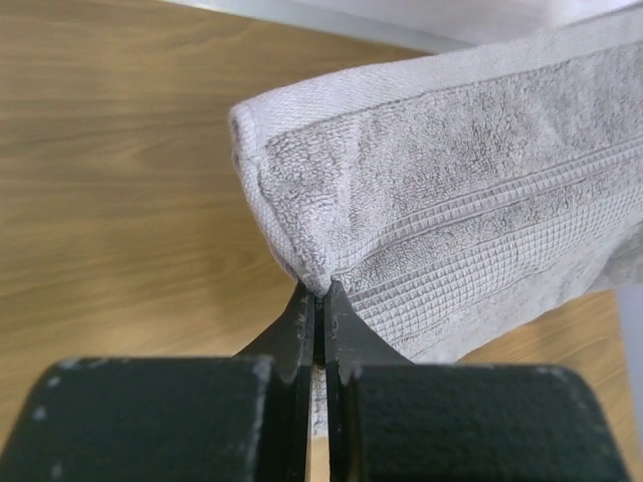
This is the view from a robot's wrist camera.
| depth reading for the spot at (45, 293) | 21.9 cm |
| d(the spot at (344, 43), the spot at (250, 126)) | 25.6 cm |
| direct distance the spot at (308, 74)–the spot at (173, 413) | 33.3 cm |
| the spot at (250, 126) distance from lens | 13.9 cm |
